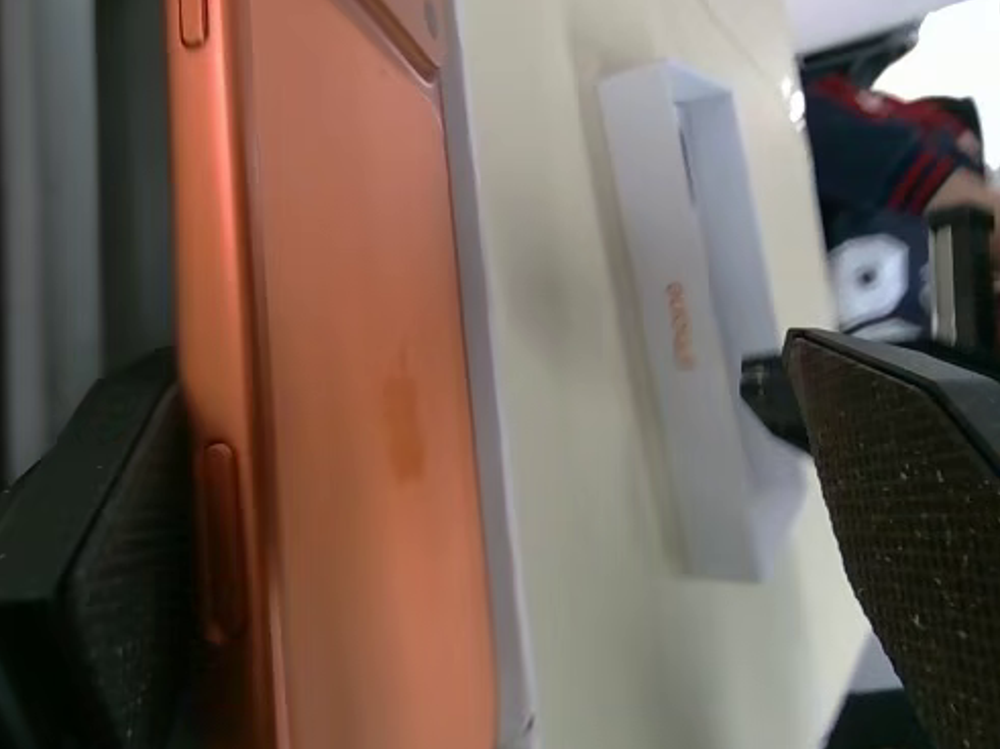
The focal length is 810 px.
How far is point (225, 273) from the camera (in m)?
0.08
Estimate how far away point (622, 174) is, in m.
0.29
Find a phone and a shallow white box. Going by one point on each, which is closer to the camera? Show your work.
Phone: at (318, 300), depth ~ 9.2 cm
Shallow white box: at (677, 147), depth ~ 29.6 cm
Compare the depths: 9.2 < 29.6
Closer to the camera: phone
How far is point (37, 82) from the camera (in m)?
0.10
